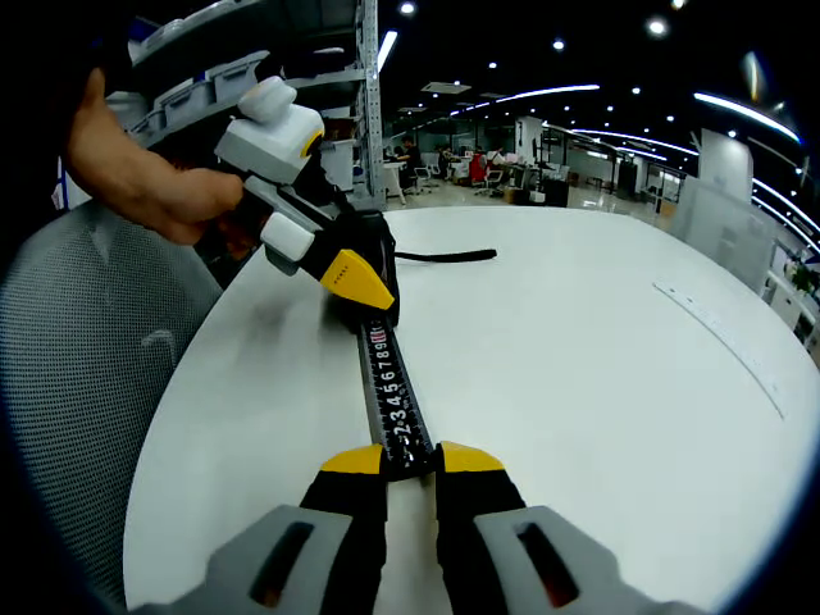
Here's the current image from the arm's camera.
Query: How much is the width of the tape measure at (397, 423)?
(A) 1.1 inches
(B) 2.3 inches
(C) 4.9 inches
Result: (A) 1.1 inches
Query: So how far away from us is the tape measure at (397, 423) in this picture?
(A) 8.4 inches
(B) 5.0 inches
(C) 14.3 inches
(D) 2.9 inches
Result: (B) 5.0 inches
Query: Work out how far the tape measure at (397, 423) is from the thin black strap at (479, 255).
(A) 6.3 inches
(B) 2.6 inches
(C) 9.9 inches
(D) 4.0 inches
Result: (C) 9.9 inches
